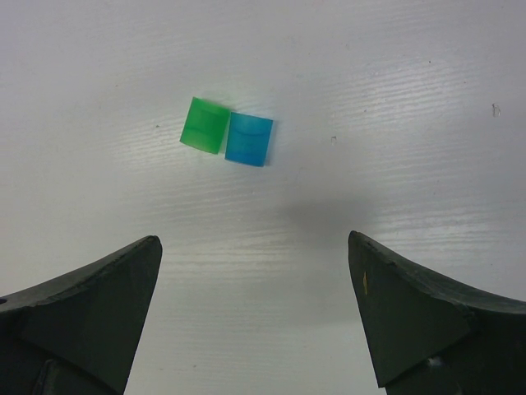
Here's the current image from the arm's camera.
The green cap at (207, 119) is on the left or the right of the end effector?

left

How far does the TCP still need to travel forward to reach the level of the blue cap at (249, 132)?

81 mm

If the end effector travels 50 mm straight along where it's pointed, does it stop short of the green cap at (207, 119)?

yes

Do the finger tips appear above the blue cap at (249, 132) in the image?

no

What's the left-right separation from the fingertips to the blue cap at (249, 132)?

left 4 mm

